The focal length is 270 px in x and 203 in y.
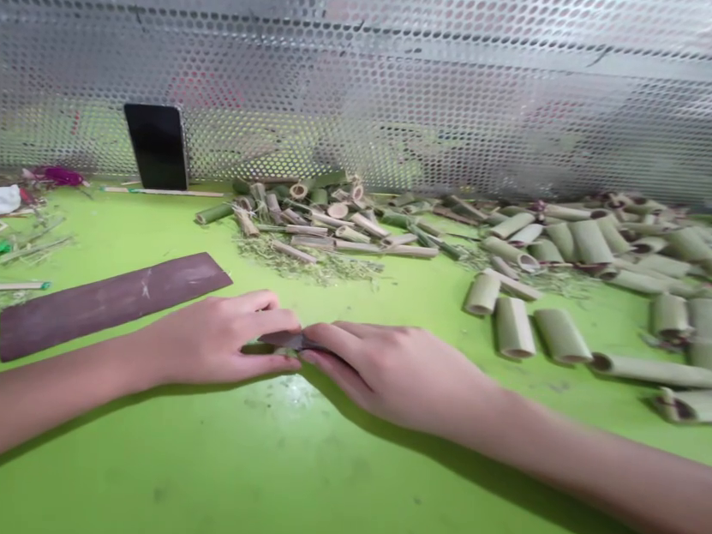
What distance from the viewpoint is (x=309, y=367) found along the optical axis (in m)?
0.24

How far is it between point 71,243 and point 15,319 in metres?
0.13

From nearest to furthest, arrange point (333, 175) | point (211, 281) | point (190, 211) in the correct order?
1. point (211, 281)
2. point (190, 211)
3. point (333, 175)

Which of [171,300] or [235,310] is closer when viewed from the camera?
[235,310]

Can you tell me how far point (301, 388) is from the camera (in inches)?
9.44

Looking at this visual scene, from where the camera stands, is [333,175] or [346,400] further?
[333,175]

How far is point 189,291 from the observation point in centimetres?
26.0

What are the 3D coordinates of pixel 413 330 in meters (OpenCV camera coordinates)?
(0.041, 0.066, 0.254)

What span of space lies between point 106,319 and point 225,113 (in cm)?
46.7

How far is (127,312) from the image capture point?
21.8cm

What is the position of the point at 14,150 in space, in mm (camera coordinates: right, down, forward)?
(-819, -383, 406)

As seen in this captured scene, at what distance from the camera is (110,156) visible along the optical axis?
508mm

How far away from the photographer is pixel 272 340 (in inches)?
9.33

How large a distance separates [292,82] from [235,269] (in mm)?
393

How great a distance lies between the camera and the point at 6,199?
0.717ft

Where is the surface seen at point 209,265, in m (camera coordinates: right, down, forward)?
(-0.170, 0.000, 0.296)

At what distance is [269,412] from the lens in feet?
0.71

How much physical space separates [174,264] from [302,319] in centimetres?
17.1

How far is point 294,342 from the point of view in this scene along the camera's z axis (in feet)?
0.79

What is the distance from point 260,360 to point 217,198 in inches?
13.68

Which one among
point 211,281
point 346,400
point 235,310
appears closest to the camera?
point 235,310

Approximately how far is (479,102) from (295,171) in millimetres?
308

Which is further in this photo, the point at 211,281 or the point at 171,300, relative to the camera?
the point at 211,281
